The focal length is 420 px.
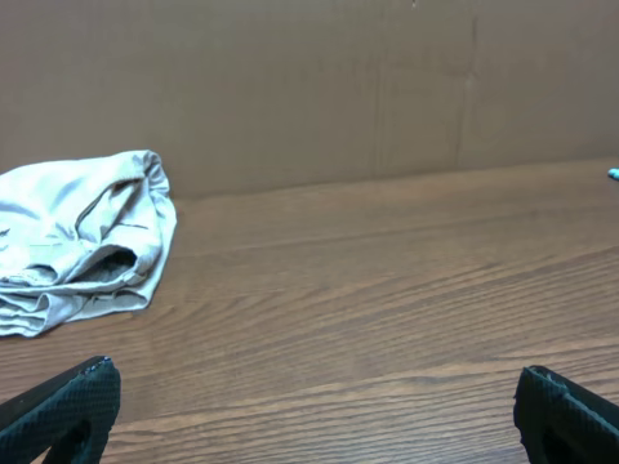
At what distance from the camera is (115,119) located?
540 mm

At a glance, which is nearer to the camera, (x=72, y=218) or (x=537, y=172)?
(x=72, y=218)

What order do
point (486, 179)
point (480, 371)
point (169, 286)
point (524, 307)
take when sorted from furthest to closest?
point (486, 179), point (169, 286), point (524, 307), point (480, 371)

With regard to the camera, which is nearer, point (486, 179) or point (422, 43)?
point (422, 43)

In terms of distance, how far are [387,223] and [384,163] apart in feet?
0.525

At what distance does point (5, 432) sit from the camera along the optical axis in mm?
64

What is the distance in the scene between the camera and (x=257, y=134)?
0.588 m

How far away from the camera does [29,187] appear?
1.567 ft

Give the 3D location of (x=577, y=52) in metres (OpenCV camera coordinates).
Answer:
(0.414, -0.278, 0.632)

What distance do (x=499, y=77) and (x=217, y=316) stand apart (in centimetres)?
54.3

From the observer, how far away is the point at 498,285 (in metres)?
0.406

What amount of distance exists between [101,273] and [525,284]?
0.404m

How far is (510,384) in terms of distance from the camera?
0.302 m

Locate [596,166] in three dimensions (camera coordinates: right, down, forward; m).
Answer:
(0.475, -0.108, 0.676)

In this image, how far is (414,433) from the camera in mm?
270

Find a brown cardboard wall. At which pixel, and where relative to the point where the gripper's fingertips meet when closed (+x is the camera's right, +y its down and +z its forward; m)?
(332, 77), offset (0.030, -0.244, 0.476)

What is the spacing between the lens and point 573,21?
60.8 cm

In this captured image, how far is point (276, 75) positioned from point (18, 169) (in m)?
0.331
